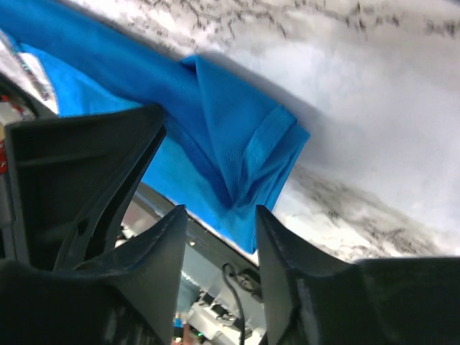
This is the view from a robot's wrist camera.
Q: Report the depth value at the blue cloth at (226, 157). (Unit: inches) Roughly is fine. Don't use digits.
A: Five inches
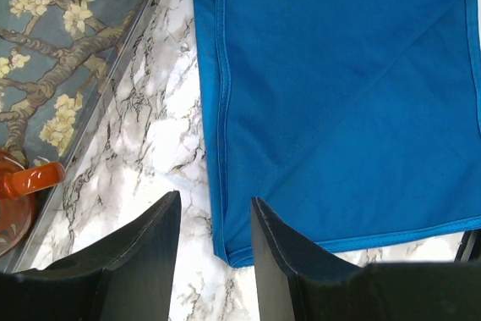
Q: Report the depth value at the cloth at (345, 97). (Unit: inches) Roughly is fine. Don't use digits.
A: Ten inches
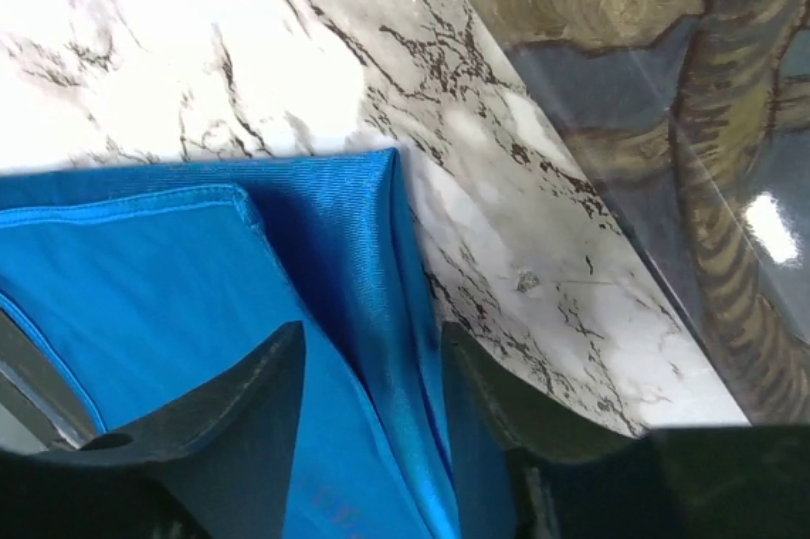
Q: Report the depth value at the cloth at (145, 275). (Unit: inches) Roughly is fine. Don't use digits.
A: Eight inches
